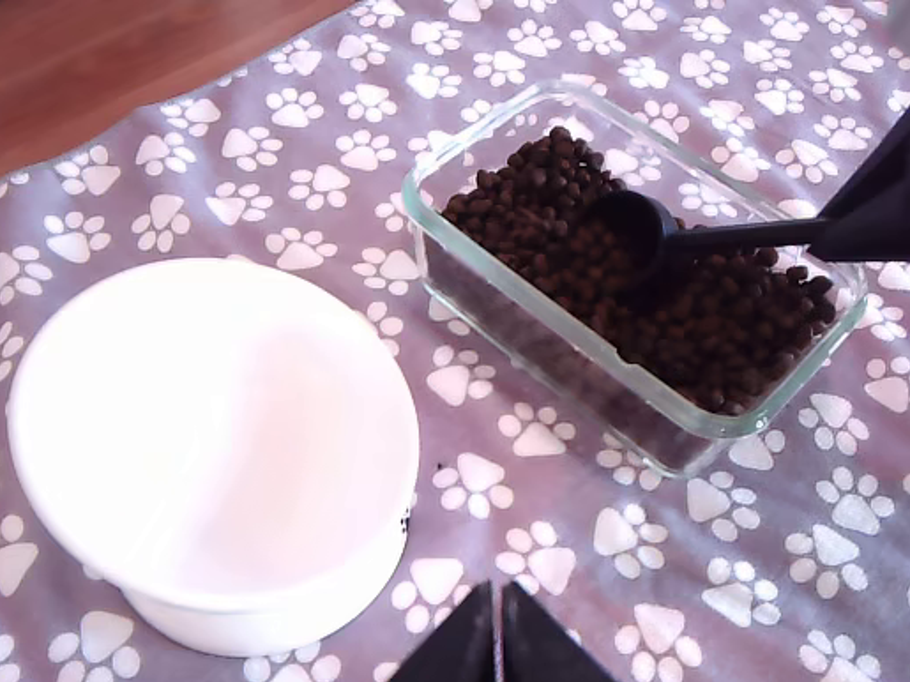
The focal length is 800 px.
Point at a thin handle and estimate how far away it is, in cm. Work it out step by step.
Pixel: (769, 234)
Endpoints: (666, 243), (823, 230)
Span in pixels = √((823 - 666)² + (243 - 230)²) = 158 px
Real span ≈ 6.2 cm
Depth = focal length × real span / span in pixels = 800 × 6.2 / 158 = 31.4 cm
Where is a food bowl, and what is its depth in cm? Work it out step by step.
Pixel: (212, 423)
Endpoints: (67, 304), (384, 583)
Span in pixels = √((384 - 67)² + (583 - 304)²) = 422 px
Real span ≈ 14.9 cm
Depth = focal length × real span / span in pixels = 800 × 14.9 / 422 = 28.2 cm
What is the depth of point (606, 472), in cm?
34.9
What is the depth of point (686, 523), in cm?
34.0
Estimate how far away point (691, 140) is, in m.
0.47
